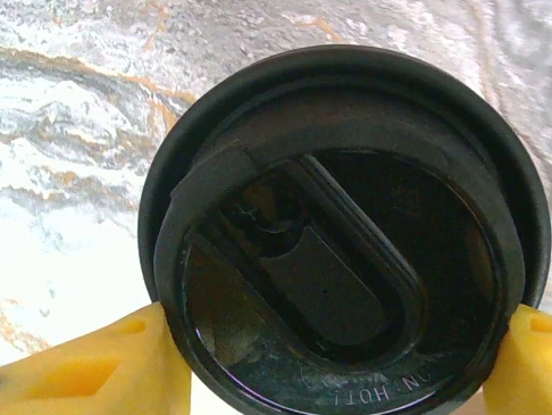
Q: To pick up the black lid, how wide is it across in cm?
A: 7.6
Q: How far is the black lid from where the picture was taken in cm?
A: 8.0
